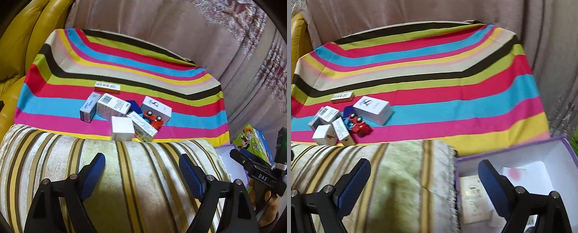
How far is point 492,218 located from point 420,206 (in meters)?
0.187

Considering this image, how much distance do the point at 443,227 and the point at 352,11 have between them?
82.7 centimetres

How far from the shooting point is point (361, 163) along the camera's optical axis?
9.0 centimetres

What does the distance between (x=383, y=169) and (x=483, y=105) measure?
10.21 inches

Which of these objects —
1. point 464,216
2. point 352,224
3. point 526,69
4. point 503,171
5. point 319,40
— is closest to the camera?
point 352,224

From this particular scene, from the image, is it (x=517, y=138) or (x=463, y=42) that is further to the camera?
(x=463, y=42)

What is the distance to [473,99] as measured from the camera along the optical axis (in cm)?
33.8

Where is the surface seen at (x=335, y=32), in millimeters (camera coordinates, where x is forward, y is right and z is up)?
(524, -528, 467)

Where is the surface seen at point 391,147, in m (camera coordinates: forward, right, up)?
(0.189, -0.060, -0.043)

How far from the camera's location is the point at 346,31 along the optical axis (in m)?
0.540

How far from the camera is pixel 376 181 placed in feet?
0.438

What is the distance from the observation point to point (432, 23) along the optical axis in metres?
0.573

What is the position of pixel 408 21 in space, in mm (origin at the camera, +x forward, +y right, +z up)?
(568, -122, 469)

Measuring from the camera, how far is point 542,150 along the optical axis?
0.261 m

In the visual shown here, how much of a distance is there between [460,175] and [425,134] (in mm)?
107

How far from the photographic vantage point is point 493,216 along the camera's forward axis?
20.4 cm

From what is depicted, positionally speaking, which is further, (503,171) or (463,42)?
(463,42)

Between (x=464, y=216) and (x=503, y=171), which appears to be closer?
(x=464, y=216)

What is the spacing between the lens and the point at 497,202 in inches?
2.68

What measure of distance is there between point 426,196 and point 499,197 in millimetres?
87

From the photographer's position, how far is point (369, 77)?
0.455 meters

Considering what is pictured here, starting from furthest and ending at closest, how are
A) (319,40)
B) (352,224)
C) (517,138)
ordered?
1. (319,40)
2. (517,138)
3. (352,224)

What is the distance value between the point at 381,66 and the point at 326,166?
465mm
